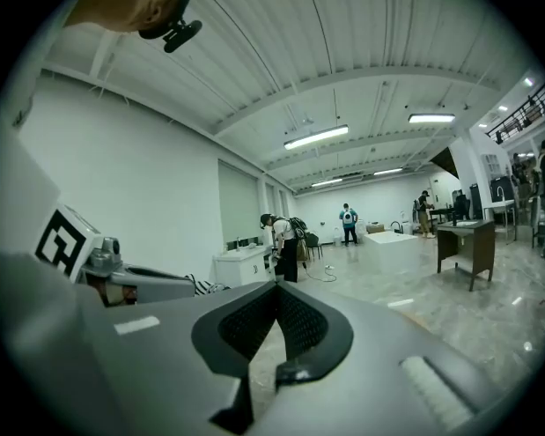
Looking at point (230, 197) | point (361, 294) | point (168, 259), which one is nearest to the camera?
point (168, 259)

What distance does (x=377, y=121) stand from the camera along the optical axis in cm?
178.9

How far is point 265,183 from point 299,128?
2166 mm

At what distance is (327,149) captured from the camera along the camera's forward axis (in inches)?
110.34

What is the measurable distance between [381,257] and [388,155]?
339.1 cm

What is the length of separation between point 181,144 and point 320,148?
282.9cm

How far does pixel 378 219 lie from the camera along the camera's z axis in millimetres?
3987

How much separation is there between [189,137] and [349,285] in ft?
10.95

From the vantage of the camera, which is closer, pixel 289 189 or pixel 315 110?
pixel 315 110

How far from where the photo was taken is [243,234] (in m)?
2.75

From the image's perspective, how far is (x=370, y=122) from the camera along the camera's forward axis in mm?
1873

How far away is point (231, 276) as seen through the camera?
161.9cm

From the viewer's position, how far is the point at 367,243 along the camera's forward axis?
105.32 inches

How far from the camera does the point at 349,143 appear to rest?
2.56m

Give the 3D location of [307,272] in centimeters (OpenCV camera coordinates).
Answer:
(77.1, 120.8, 276.1)

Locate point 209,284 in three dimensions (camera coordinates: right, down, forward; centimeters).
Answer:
(-70.1, 72.6, 131.1)

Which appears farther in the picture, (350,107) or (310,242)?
(310,242)

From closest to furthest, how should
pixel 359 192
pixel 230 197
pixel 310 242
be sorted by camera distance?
pixel 230 197 < pixel 310 242 < pixel 359 192

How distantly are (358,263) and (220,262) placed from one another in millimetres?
2805

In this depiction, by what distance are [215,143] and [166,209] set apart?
1.51m

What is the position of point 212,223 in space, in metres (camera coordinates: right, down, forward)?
(-0.888, 0.079, 1.890)

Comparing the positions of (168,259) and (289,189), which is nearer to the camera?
(168,259)

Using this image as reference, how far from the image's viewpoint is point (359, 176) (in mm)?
4084
